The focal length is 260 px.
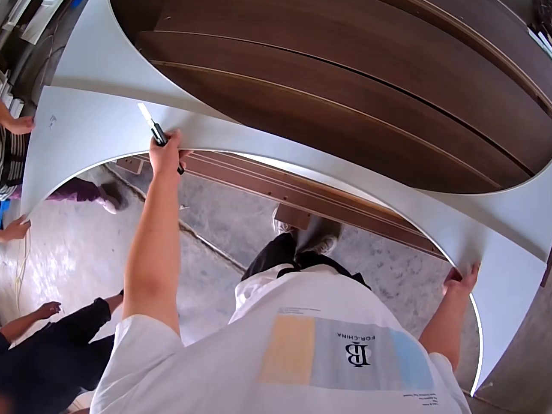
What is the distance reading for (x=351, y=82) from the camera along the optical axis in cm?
56.1

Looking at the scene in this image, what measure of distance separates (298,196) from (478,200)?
1.757 ft

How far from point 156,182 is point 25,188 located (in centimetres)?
69.0

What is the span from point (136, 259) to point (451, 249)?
0.739 metres

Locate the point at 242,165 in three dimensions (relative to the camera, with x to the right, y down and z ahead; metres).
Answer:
(-0.083, -0.103, 0.652)

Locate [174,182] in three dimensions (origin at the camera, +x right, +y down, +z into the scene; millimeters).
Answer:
(-214, -52, 526)

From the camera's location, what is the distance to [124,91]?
573 millimetres

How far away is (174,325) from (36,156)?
2.689ft

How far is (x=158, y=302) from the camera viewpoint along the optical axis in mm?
359

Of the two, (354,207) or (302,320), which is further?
(354,207)

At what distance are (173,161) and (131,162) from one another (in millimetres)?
392

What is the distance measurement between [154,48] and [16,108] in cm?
180.0

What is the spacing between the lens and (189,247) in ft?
4.873

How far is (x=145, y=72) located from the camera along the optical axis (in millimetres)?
574

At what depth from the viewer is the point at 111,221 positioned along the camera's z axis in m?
1.494

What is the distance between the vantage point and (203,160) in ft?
2.172

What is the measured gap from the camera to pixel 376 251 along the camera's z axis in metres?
1.516

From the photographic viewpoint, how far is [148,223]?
1.451ft

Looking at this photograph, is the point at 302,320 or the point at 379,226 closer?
the point at 302,320

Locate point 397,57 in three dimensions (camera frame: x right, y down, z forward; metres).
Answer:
(0.314, -0.367, 0.531)
